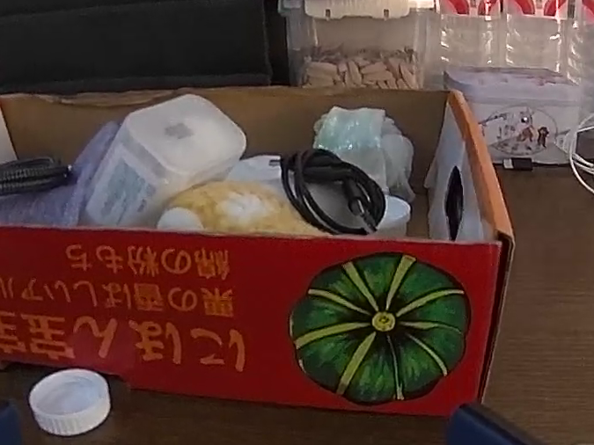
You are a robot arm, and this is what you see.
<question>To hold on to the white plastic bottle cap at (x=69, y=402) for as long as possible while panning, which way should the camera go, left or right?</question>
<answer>left</answer>
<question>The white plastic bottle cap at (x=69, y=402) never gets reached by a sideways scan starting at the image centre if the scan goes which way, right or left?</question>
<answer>right</answer>
